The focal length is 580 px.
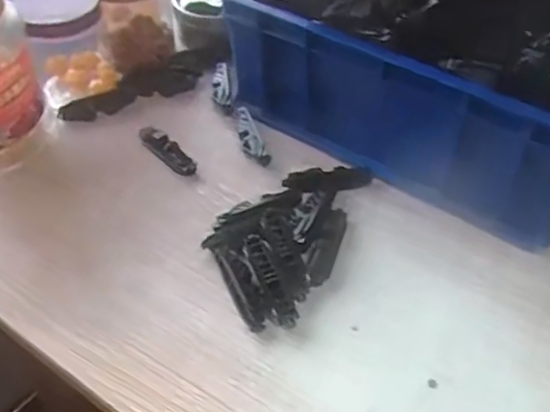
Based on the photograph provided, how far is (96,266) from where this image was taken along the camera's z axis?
1.557 feet

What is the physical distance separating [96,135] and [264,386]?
321 mm

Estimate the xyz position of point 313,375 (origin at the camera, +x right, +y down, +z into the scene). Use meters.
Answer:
(0.027, 0.118, 0.401)

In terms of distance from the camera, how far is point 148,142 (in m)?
0.56

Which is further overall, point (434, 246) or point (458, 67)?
point (434, 246)

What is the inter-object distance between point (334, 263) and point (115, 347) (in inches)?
7.01

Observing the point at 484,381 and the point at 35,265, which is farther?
the point at 35,265

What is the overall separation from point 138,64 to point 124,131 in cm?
8.9

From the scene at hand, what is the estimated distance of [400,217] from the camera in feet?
1.64

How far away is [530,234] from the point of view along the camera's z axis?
46.4cm

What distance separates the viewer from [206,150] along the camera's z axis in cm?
55.7

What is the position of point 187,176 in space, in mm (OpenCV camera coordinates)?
(-82, -27, 538)

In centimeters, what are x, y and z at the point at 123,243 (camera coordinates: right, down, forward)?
(-12.8, 3.1, 49.0)

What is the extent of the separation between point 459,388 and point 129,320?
0.787ft

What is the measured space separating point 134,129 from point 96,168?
0.06 metres

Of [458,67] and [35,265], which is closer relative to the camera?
[458,67]

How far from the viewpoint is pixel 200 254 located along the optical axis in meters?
0.47

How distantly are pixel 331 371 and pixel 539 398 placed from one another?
0.14 metres

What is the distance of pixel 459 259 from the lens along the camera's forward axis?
47.1 centimetres

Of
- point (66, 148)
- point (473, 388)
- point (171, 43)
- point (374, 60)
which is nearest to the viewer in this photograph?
point (473, 388)

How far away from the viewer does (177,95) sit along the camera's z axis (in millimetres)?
623

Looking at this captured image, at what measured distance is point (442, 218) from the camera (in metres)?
0.50

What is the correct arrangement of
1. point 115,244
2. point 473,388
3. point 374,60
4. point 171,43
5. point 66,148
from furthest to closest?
point 171,43
point 66,148
point 115,244
point 374,60
point 473,388
